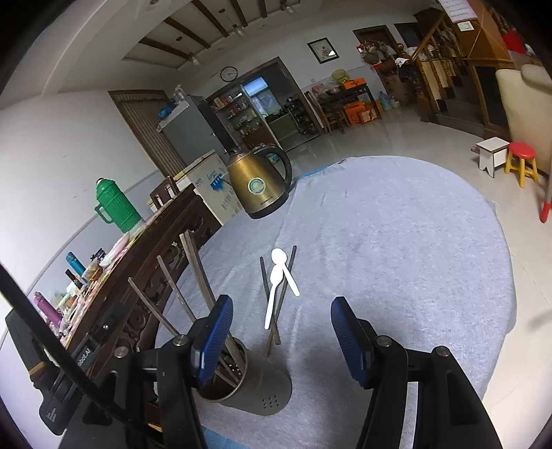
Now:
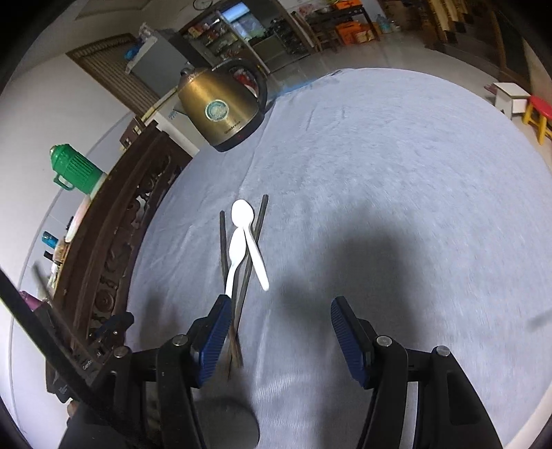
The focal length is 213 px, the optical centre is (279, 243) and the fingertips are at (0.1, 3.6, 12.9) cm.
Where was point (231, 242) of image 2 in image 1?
[271, 273]
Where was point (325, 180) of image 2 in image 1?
[334, 235]
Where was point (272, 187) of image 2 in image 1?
[299, 241]
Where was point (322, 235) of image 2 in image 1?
[333, 264]
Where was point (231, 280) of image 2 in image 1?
[273, 294]
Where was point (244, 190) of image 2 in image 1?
[278, 244]
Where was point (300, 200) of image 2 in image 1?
[318, 247]
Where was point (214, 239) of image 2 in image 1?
[256, 274]
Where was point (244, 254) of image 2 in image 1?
[281, 279]
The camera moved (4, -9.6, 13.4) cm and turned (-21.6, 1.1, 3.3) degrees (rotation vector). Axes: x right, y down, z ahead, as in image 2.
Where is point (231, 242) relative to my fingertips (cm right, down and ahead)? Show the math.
Match in image 1: (271, 273)
Lens distortion: small
Without the rotation = (271, 273) rotated by (21.6, -1.1, -3.3) degrees = (266, 192)
Disparity in y = 192 - 242 = -50 px
Pixels from centre = 192 - 243 = -51 px
Depth = (focal length · move down - pixels from centre · move ahead) / disparity = (213 · (-9.6) - (-51) · 13.4) / (-50) = (-2044.8 - (-683.4)) / (-50) = -1361.4 / (-50) = 27.2 cm
Right of the camera ≈ -6.3 cm
Down from the camera ≈ -0.2 cm
From the fingertips = (right, down, depth) - fingertips = (-6.3, -0.2, 27.2) - (0.1, 3.6, 12.9) = (-6.4, -3.8, 14.3) cm
Between the fingers? no
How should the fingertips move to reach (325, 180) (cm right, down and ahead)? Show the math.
Match in image 1: (334, 235)
Lens distortion: too large to triangulate
Depth by eye ≈ 25.2 cm
Right of the camera ≈ 5.8 cm
Down from the camera ≈ -7.9 cm
From the fingertips = (right, down, depth) - fingertips = (5.8, -7.9, 25.2) - (0.1, 3.6, 12.9) = (5.7, -11.5, 12.3) cm
Between the fingers? no
